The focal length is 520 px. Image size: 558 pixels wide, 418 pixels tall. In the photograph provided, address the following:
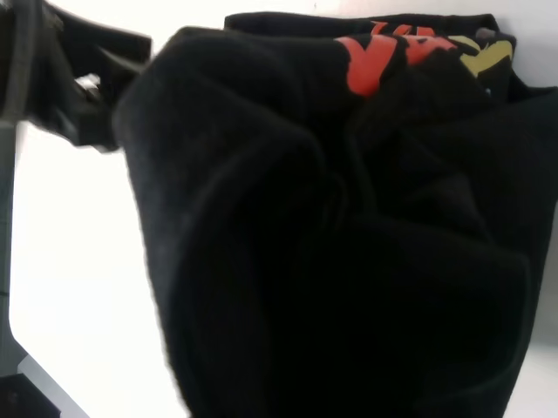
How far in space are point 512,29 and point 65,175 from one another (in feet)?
1.610

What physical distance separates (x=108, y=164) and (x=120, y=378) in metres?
0.221

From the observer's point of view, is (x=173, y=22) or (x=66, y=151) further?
(x=66, y=151)

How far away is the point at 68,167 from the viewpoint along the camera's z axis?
592 mm

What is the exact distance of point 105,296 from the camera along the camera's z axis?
1.819ft

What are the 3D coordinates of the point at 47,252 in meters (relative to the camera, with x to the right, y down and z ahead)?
(-0.277, 0.049, 0.640)

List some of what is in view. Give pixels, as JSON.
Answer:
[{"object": "shirt", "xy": [349, 245]}]

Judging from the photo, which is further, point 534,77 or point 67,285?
point 67,285

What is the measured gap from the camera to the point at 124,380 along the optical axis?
0.542 m

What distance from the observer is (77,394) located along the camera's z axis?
622 millimetres

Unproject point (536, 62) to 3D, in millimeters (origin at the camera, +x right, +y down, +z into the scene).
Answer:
(123, -71, 251)

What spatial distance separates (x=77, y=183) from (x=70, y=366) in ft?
0.726

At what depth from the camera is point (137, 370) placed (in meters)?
0.522

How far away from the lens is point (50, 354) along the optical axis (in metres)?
0.665

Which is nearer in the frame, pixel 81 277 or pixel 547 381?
pixel 547 381

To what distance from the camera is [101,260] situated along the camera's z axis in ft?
1.823

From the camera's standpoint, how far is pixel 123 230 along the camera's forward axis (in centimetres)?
52.0

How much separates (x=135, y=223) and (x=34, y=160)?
223mm
